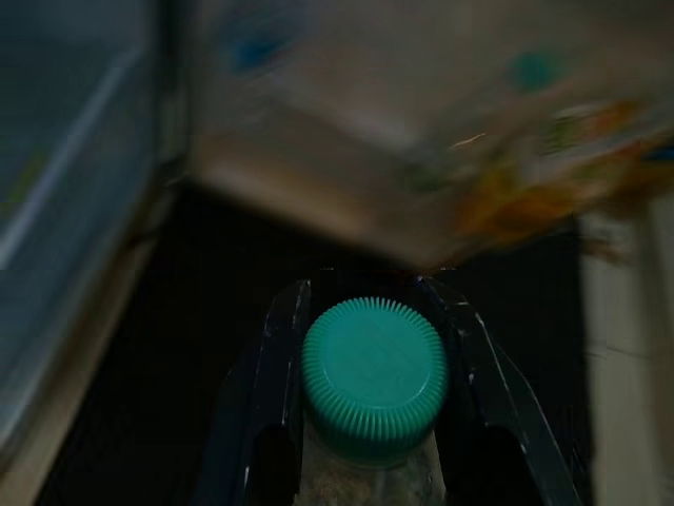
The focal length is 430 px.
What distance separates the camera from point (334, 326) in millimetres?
83

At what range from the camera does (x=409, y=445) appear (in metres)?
0.07

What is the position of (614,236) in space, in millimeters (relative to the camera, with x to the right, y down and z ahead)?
(563, -32, 878)

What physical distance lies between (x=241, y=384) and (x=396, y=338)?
2.9cm

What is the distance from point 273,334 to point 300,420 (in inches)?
0.61

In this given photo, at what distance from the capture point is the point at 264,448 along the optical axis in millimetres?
64

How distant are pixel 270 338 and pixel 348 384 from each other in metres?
0.02

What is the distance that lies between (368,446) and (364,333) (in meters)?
0.02

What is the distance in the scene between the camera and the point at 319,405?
0.07 m

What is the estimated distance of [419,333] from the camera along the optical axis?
8.2cm

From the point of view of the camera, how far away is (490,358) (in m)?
0.07

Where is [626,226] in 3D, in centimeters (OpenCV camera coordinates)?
(59.9, -5.4, 89.6)

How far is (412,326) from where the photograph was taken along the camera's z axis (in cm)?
8.3

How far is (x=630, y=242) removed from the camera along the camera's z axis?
0.88 m

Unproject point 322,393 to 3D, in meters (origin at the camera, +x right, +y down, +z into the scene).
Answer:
(-0.003, 0.025, 0.074)

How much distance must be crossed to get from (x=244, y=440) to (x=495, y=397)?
3.9cm

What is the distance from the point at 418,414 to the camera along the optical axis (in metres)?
0.07
